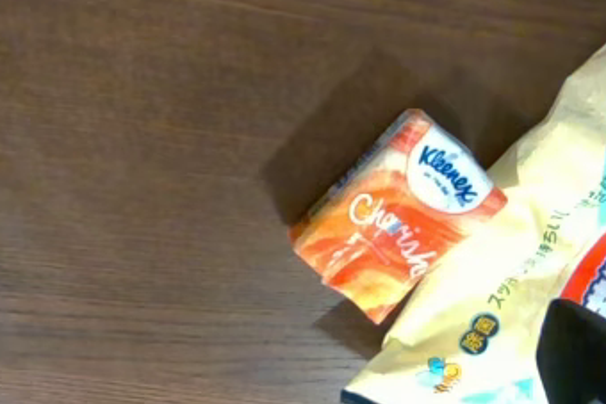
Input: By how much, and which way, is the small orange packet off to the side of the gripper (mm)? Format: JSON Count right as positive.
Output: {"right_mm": 61}
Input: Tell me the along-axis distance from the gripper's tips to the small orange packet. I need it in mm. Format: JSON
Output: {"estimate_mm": 120}
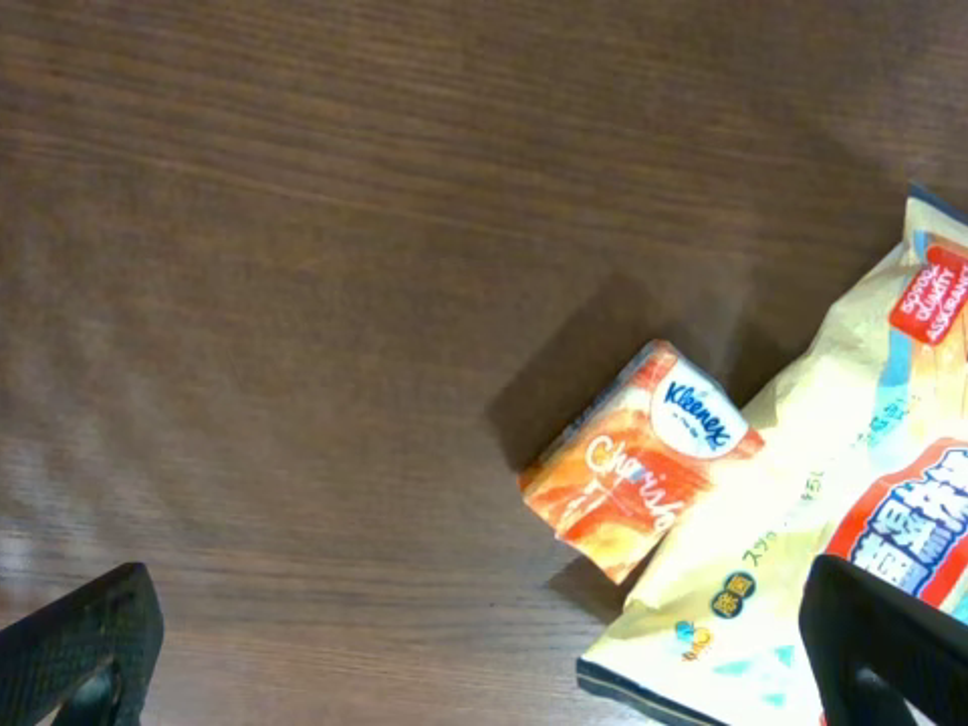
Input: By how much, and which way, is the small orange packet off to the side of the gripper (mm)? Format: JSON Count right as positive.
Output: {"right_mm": 45}
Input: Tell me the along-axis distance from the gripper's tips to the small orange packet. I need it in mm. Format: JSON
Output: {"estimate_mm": 116}
